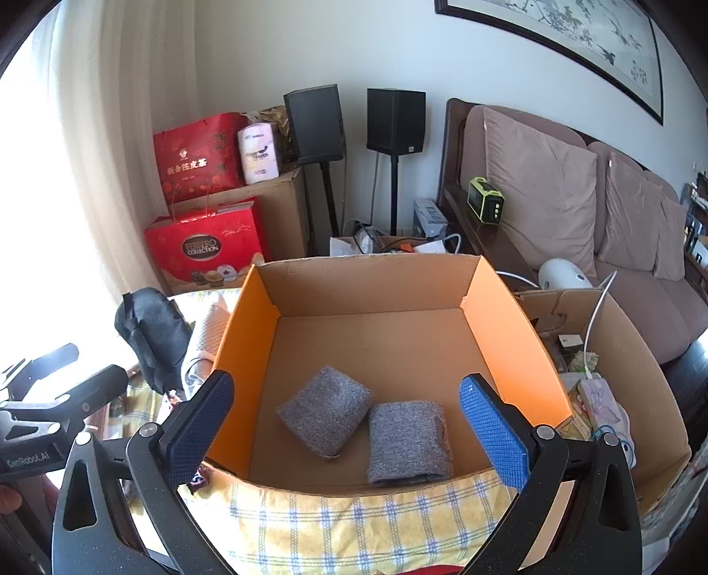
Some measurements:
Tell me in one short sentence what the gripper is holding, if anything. The gripper isn't holding anything.
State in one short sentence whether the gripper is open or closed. The gripper is open.
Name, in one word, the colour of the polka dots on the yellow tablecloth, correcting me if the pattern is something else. Checked
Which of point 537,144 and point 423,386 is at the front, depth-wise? Point 423,386
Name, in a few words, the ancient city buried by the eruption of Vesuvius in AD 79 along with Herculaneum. The city of Pompeii
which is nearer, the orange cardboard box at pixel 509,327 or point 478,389 Point 478,389
